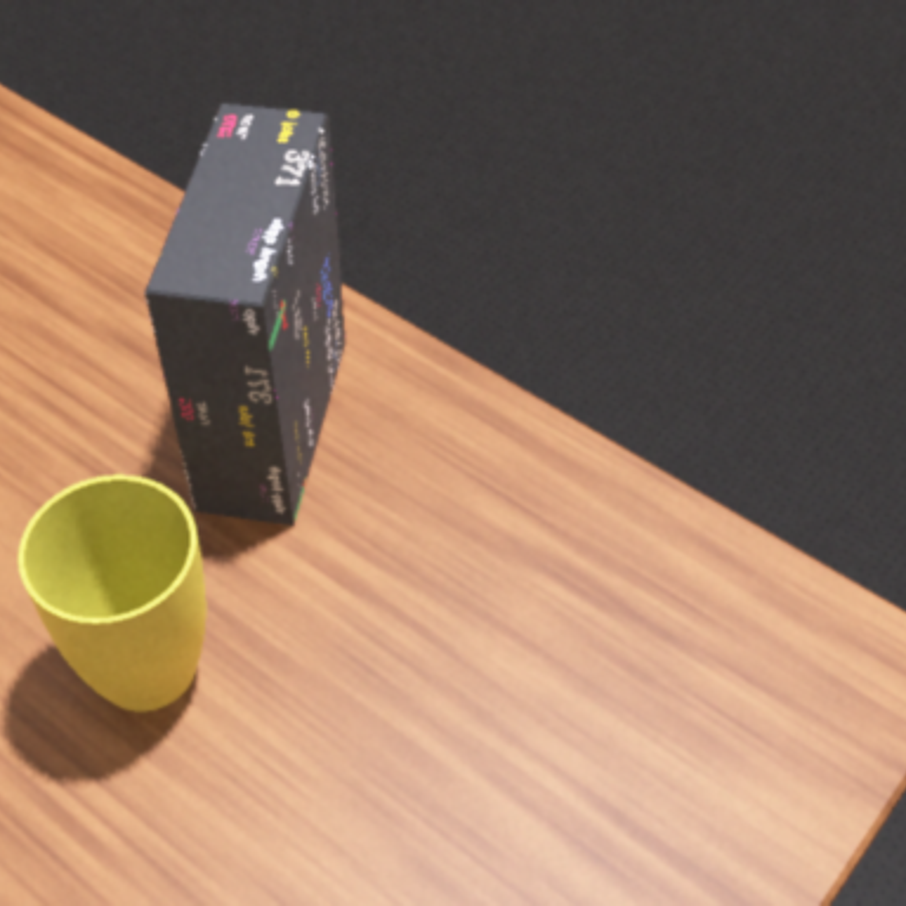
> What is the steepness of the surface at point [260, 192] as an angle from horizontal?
0°
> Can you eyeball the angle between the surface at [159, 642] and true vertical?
3°
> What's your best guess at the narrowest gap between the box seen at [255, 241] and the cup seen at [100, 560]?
0.036 m
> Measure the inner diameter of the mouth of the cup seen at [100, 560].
0.047 m
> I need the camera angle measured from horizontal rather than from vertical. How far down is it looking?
52°
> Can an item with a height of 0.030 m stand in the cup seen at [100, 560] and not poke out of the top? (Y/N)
Y
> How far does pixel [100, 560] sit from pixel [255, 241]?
0.109 m
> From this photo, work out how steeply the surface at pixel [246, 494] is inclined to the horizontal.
90°
